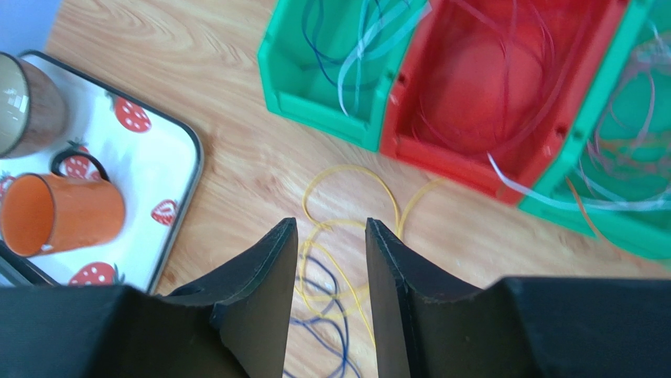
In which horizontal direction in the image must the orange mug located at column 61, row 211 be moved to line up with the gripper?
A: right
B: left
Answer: A
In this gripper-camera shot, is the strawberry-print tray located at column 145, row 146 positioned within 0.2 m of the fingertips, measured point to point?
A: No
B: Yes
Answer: A
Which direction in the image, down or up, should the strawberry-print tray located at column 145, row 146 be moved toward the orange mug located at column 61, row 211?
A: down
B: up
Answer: A
